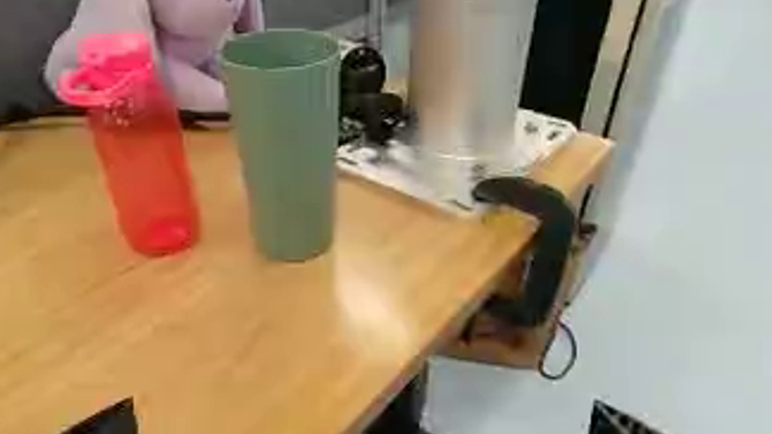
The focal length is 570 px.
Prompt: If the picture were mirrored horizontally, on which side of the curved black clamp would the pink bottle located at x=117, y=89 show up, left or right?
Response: right

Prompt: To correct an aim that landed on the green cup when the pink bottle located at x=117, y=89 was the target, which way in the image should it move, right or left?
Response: left

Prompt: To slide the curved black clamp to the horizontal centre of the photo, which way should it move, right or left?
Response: left

